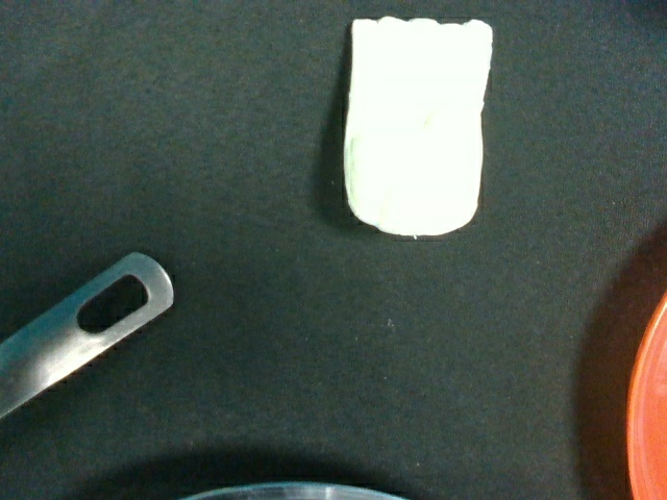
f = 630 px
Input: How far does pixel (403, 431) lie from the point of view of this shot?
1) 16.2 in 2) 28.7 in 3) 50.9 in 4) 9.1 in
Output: 4) 9.1 in
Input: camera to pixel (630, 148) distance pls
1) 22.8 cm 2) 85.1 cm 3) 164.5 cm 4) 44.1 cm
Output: 1) 22.8 cm
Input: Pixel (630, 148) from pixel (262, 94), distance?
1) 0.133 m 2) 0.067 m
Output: 1) 0.133 m
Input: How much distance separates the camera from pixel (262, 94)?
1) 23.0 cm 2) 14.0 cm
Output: 1) 23.0 cm
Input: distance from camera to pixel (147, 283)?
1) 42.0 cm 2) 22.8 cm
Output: 2) 22.8 cm
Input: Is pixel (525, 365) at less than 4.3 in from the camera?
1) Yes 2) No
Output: 2) No
